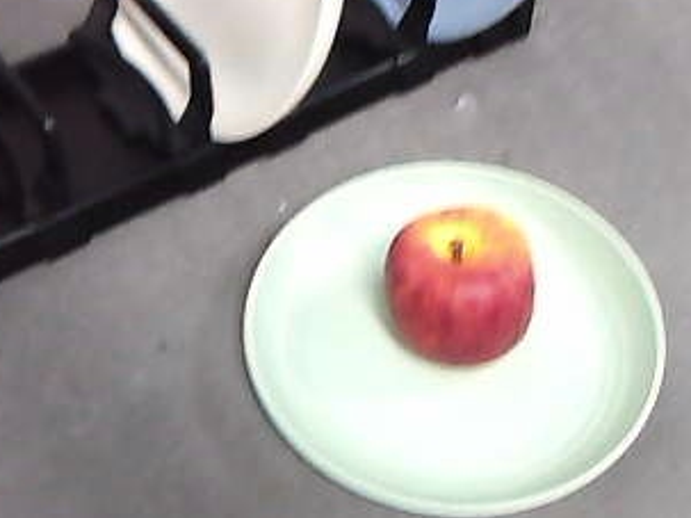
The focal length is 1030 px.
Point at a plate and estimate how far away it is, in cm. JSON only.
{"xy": [500, 436], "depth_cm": 48.6}
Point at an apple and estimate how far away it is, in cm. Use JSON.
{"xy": [459, 263], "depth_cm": 47.2}
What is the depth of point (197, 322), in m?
0.51
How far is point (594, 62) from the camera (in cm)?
62.7
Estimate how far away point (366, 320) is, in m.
0.51
